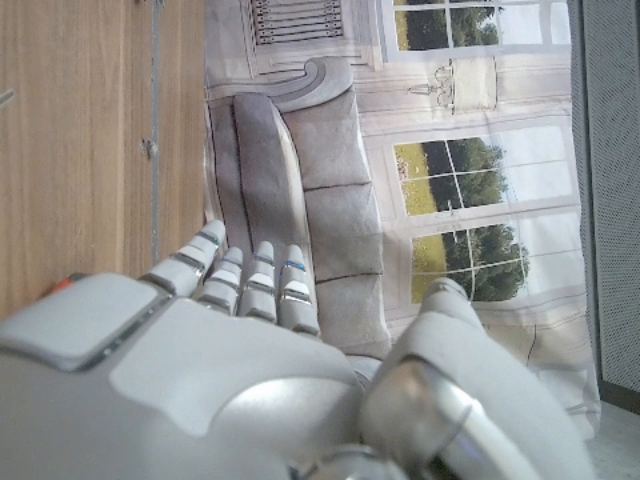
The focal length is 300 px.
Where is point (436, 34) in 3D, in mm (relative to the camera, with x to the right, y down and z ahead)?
(261, -426, 686)

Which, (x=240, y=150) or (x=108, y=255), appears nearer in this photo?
(x=108, y=255)

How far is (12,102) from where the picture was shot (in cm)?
14.7

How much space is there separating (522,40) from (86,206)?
913 mm

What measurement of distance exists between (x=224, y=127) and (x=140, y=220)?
0.363 meters

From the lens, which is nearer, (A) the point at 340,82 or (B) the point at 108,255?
(B) the point at 108,255

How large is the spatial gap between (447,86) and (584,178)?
1.153 meters

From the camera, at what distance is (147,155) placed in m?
0.315

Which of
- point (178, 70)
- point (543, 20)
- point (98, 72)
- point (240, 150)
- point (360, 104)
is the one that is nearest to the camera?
point (98, 72)

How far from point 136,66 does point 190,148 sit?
0.203 meters

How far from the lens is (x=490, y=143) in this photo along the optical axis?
27.44 inches

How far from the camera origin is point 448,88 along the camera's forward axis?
0.693 metres

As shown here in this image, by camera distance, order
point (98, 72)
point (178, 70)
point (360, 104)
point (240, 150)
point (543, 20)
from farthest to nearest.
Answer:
1. point (543, 20)
2. point (360, 104)
3. point (240, 150)
4. point (178, 70)
5. point (98, 72)

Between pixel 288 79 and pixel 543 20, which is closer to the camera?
pixel 288 79

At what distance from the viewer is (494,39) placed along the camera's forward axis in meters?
0.707

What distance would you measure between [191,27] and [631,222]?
1647 millimetres

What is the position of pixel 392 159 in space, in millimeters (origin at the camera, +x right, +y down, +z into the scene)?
(156, -161, 652)

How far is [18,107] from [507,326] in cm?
82.5

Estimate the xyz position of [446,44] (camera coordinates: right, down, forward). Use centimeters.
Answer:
(28.3, -40.6, 69.0)

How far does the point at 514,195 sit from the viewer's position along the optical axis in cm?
68.2

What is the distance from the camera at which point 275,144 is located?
60.5 cm

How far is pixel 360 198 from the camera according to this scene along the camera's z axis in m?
0.618

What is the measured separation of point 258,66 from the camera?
24.86 inches
